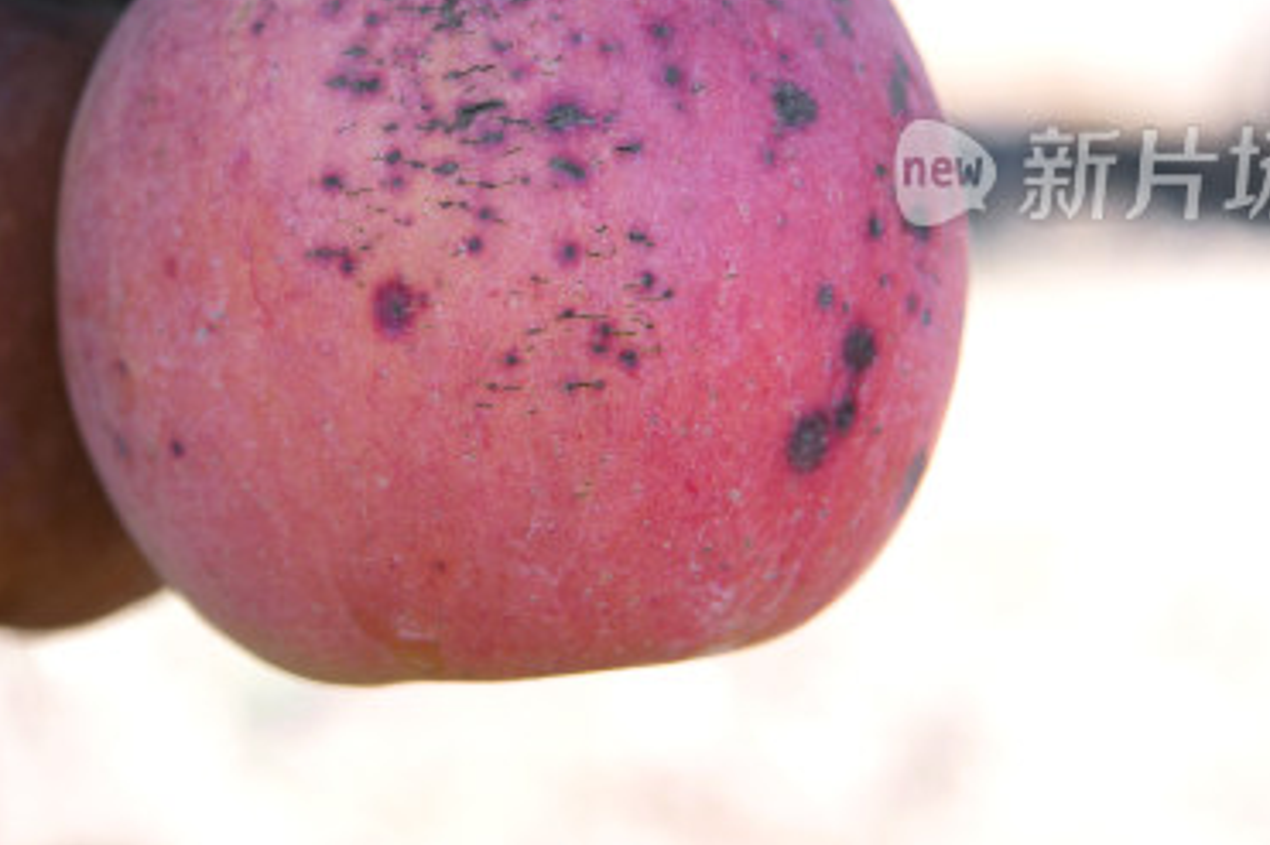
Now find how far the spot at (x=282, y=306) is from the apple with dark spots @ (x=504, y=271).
In the real scene, the apple with dark spots @ (x=504, y=271) and the spot at (x=282, y=306) are separated by 2.1 centimetres, point to point.
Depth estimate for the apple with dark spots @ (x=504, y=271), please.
From where the picture was taken, the apple with dark spots @ (x=504, y=271) is about 27.5 centimetres away.
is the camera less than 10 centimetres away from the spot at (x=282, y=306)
no
